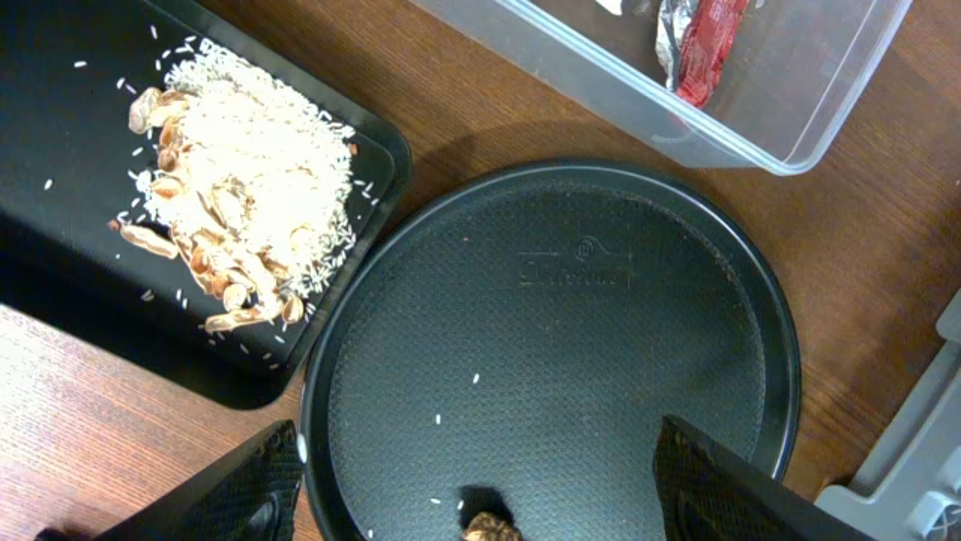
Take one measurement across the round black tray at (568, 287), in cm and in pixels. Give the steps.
True span ≈ 35.4 cm
Edge pixels: (316, 353), (798, 347)
Apparent span = √((798 - 316)² + (353 - 347)²) = 482 px
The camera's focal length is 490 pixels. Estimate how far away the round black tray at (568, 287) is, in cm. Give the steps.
Depth = focal length · true span / apparent span = 490 · 35.4 / 482 = 36.0 cm
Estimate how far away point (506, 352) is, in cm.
34.2
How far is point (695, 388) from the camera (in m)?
0.37
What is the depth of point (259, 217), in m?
0.30
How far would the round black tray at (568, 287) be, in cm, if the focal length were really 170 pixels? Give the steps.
Depth = focal length · true span / apparent span = 170 · 35.4 / 482 = 12.5 cm
